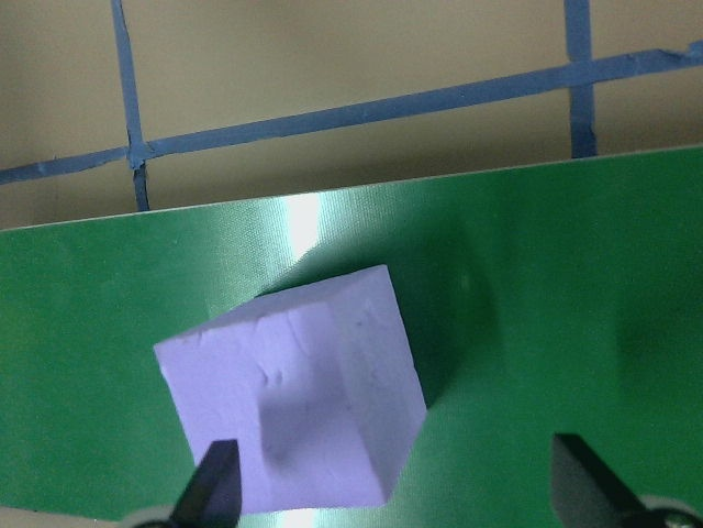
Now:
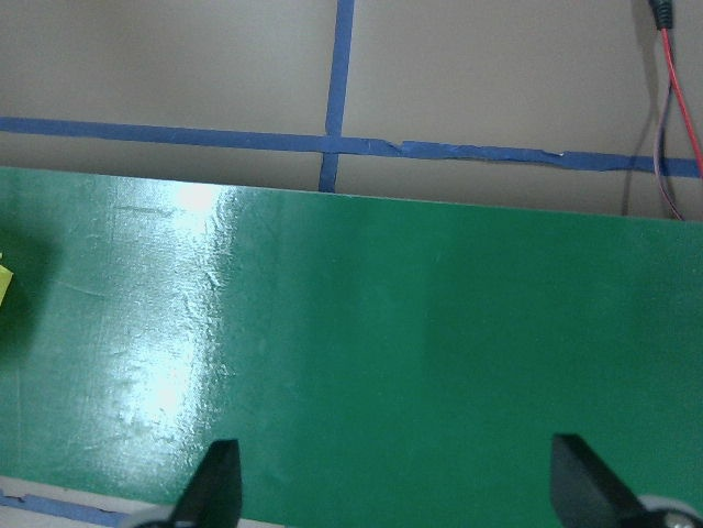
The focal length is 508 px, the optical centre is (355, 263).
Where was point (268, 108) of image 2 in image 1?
[480, 47]
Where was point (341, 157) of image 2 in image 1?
[597, 88]
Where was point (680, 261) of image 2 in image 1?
out of view
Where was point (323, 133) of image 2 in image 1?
[565, 62]
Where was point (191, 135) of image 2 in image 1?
[386, 108]
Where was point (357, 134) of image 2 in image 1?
[617, 51]
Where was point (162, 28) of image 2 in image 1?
out of view
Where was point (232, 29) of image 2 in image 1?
out of view
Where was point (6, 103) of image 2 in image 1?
[162, 123]
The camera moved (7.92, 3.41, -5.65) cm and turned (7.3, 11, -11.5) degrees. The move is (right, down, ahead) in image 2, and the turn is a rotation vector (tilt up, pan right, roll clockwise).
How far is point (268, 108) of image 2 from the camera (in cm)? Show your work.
Match in image 1: (480, 47)
Lens distortion: small
With the camera's turn undone = (480, 47) rotated by (-7.3, -11, 11.5) degrees = (409, 143)
Disparity in x = 409 - 268 = 141 px
Pixels from centre = 409 - 355 = 54 px
Depth = (focal length · move right - pixels from centre · move ahead) / disparity = (508 · 7.92 - 54 · (-5.65)) / 141 = (4023.36 - (-305.1)) / 141 = 4328.46 / 141 = 30.7 cm
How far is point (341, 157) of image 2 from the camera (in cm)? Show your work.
Match in image 1: (597, 88)
Lens distortion: small
With the camera's turn undone = (597, 88) rotated by (-7.3, -11, 11.5) degrees = (502, 204)
Disparity in x = 502 - 341 = 161 px
Pixels from centre = 502 - 355 = 147 px
Depth = (focal length · move right - pixels from centre · move ahead) / disparity = (508 · 7.92 - 147 · (-5.65)) / 161 = (4023.36 - (-830.55)) / 161 = 4853.91 / 161 = 30.1 cm
